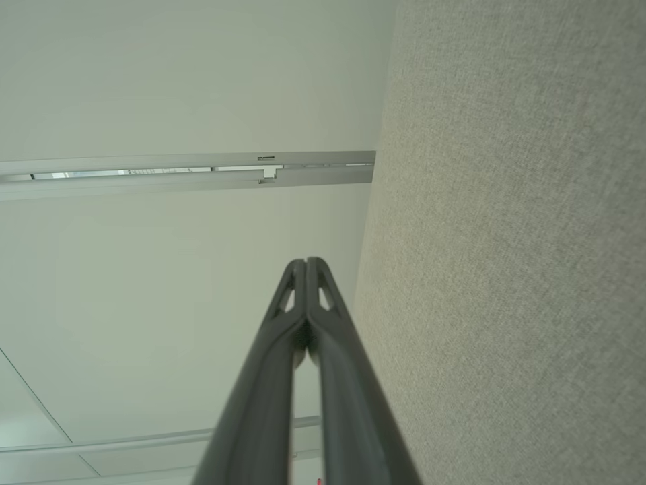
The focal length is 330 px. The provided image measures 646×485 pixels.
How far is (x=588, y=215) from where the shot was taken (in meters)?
0.149

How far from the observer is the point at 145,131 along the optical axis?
493mm

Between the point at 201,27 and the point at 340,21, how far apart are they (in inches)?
7.76

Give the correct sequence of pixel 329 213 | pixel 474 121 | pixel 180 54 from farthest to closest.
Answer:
pixel 329 213
pixel 180 54
pixel 474 121

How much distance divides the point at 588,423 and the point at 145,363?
31.64 inches

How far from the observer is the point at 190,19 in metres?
0.434

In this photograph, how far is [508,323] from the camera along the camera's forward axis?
0.197m

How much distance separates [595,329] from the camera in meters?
0.148

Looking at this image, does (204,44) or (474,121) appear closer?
(474,121)

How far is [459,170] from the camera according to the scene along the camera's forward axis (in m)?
0.234

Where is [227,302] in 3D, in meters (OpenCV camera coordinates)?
(-0.200, 0.126, 0.682)

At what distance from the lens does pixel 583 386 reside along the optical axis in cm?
15.4

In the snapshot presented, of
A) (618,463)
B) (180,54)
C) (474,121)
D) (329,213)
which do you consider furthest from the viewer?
(329,213)

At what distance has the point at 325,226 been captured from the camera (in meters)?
0.638

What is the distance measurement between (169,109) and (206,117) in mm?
55

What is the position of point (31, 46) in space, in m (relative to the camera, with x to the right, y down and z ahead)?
(-0.402, -0.272, 0.408)

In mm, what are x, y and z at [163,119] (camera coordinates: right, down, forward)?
(-246, -191, 490)

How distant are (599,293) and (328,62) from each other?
46.8 centimetres

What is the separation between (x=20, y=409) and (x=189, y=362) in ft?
1.508

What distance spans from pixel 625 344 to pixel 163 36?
1.839 ft

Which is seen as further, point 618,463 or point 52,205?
point 52,205

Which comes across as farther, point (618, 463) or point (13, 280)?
point (13, 280)

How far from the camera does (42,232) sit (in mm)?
535
